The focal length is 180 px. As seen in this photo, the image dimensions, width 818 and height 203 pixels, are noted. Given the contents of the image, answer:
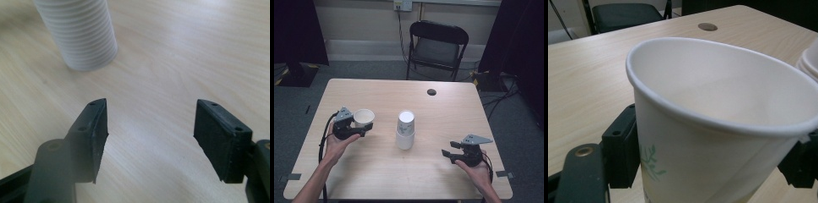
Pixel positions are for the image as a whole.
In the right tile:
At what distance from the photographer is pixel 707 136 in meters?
0.045

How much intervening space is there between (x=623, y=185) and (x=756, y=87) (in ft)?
0.242

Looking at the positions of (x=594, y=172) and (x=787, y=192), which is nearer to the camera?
(x=594, y=172)

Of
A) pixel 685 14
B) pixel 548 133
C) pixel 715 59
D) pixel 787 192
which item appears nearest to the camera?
pixel 715 59

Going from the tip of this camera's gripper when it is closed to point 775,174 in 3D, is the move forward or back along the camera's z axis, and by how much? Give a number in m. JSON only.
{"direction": "forward", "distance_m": 0.076}

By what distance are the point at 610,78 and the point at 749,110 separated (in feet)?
0.791

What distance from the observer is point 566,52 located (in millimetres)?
321

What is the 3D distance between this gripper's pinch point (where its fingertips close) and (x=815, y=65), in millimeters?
116

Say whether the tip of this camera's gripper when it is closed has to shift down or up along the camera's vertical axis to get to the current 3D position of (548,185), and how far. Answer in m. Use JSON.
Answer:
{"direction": "down", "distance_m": 0.020}

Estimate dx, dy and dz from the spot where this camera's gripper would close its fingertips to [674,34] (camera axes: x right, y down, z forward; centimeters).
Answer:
(-3.1, -15.6, 29.2)

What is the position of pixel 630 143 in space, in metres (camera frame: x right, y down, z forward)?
(-0.021, 0.017, 0.073)

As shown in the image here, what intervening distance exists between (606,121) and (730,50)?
0.595 ft

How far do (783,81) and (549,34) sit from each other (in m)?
1.643

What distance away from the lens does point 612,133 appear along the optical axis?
6.9 cm

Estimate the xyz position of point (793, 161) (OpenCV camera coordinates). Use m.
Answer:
(0.045, 0.024, 0.072)

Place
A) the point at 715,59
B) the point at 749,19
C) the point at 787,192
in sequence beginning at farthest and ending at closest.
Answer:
1. the point at 749,19
2. the point at 787,192
3. the point at 715,59

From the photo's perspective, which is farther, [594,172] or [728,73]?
[728,73]

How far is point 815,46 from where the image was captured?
6.23 inches

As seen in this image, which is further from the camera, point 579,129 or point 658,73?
point 579,129

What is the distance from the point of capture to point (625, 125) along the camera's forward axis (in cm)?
7.4

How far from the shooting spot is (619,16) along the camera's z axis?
1043 millimetres

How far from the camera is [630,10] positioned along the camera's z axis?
111.9 centimetres

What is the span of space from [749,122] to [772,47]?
1.235ft

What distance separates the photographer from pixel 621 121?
77 mm

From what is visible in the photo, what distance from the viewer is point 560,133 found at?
0.205 metres

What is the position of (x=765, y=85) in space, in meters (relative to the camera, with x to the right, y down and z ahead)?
(0.039, -0.008, 0.086)

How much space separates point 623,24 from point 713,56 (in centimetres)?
102.0
